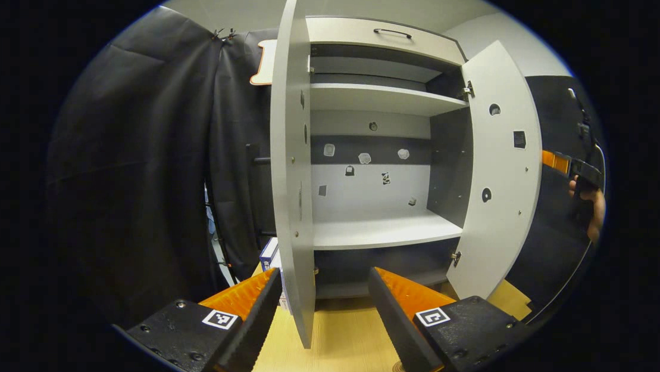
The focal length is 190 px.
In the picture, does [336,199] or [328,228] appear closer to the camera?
[328,228]

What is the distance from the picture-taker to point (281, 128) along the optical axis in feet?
0.528

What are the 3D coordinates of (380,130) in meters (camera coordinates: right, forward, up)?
(0.197, 0.690, 0.244)

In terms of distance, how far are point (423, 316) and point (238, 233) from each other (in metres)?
0.905

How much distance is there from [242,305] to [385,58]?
2.265 ft

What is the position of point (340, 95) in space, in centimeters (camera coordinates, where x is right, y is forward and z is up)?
(3.2, 48.1, 28.8)

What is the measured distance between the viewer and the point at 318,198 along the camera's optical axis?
0.726m

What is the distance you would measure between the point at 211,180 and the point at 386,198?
0.730 meters

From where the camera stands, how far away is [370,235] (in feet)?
1.696

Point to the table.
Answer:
(349, 344)

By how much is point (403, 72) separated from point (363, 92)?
0.302 metres

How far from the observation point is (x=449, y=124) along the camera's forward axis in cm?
54.2

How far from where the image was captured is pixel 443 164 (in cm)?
61.8

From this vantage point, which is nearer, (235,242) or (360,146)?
(360,146)

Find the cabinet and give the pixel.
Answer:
[384, 30]

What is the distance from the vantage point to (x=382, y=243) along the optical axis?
46.7cm

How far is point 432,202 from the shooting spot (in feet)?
2.290

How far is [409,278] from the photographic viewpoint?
1.733 ft

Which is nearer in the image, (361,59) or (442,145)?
(361,59)
